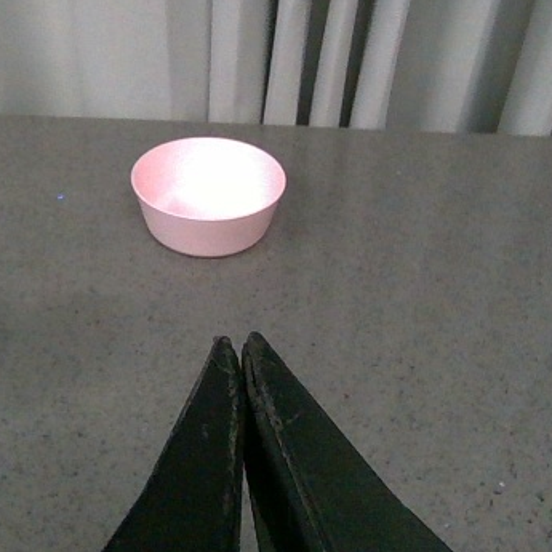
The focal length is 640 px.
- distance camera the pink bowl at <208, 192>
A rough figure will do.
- 54 cm
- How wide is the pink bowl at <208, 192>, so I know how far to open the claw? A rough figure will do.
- 11 cm
